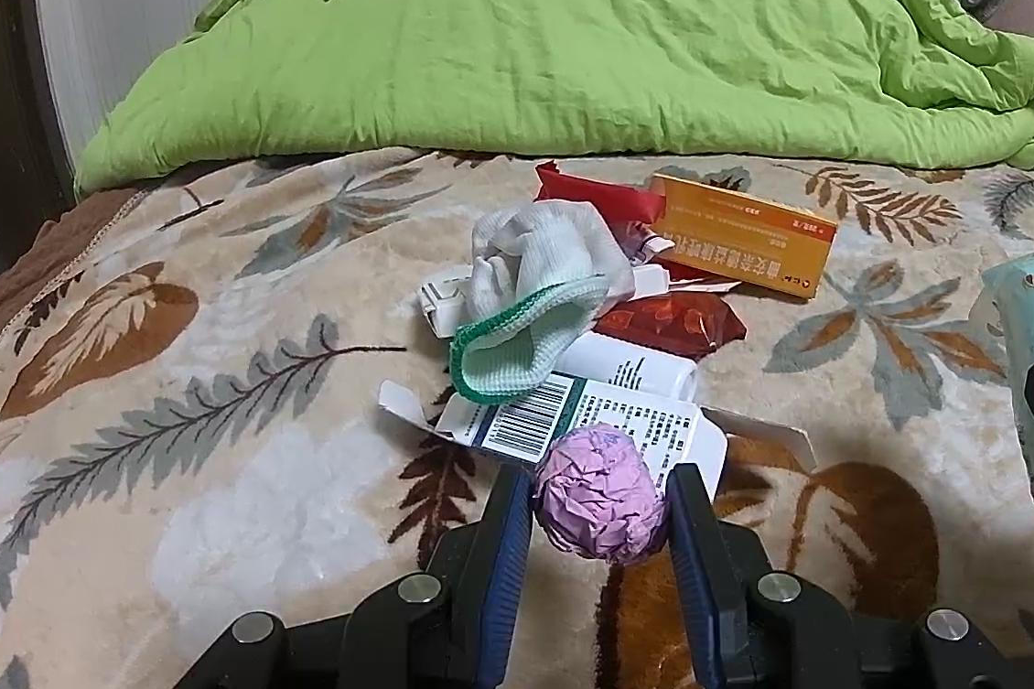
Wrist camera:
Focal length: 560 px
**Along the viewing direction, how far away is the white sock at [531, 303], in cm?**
roughly 15.9 cm

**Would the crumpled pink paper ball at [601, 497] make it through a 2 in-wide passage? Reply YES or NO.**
YES

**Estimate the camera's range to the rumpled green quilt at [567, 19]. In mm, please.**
roughly 483 mm

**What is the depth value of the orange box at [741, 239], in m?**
roughly 0.288 m

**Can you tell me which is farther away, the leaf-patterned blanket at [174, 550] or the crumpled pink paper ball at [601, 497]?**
the leaf-patterned blanket

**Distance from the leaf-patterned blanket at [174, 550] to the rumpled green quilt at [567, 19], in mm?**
roughly 522 mm

